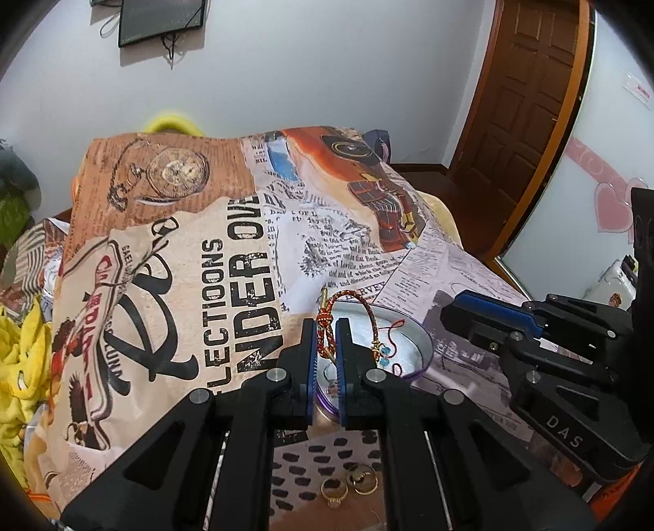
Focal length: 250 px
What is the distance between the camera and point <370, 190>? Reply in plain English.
It's 47.5 cm away.

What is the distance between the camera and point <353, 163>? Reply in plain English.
It's 56.8 cm away.

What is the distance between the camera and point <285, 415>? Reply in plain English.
It's 6.5 cm away.

